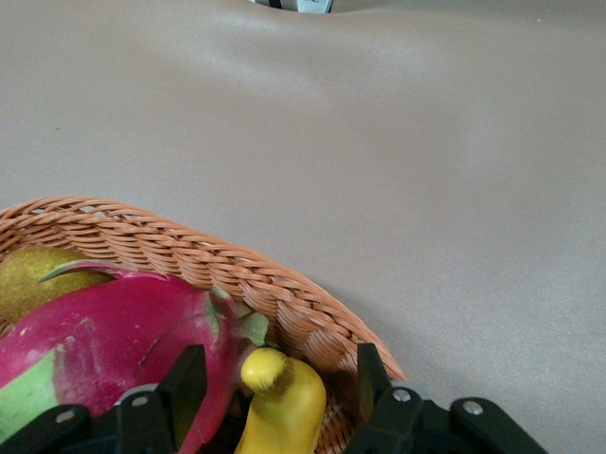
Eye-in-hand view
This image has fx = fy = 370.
Do I correct left or right to get aligned with the basket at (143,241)? Tell me briefly.
Left, I think.
Determine the axial distance between the fingertips and the basket. Tell me briefly.
Estimated 5.6 centimeters.
I'm aiming for the magenta dragon fruit: left or right from here? Tell me briefly.
The magenta dragon fruit? left.
how do i move the hand so it points straight at the yellow banana, left/right and up/down
Answer in a sentence.
Shift it 0.2 centimeters to the right and 1.8 centimeters down.
wrist camera: gripper needs up or down to point at the magenta dragon fruit? Tell me briefly.
Looks like up.
Need depth of the yellow banana from the camera. Tell me briefly.
Depth: 16.0 centimeters.
